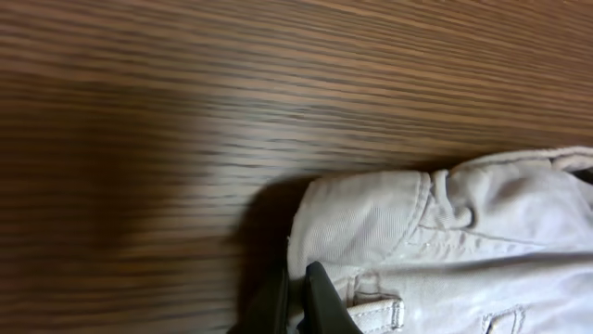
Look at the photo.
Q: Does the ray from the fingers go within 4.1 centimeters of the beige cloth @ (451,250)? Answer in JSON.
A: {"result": false}
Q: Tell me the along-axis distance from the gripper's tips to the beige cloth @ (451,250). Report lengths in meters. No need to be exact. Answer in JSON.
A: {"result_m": 0.04}
